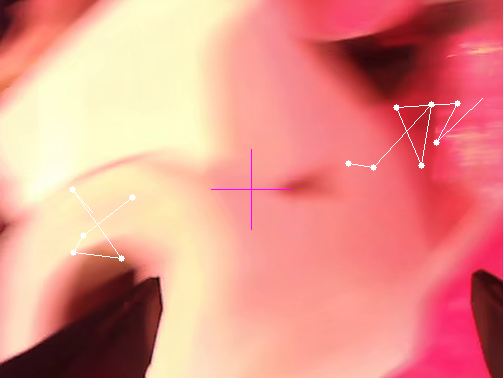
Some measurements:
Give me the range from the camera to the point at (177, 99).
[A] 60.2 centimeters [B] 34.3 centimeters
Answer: B
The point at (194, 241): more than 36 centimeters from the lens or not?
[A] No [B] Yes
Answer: A
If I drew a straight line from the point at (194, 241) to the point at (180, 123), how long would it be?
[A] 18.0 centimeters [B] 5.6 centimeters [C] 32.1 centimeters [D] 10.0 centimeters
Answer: A
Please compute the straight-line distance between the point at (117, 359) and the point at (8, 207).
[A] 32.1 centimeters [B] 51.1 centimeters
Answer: A
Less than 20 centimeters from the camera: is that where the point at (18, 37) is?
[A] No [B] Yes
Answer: A
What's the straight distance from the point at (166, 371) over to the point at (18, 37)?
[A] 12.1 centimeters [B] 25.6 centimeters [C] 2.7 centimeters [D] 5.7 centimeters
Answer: B
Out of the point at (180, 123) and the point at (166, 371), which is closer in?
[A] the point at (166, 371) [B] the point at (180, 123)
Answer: A
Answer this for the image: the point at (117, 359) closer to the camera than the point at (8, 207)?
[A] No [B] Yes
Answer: B
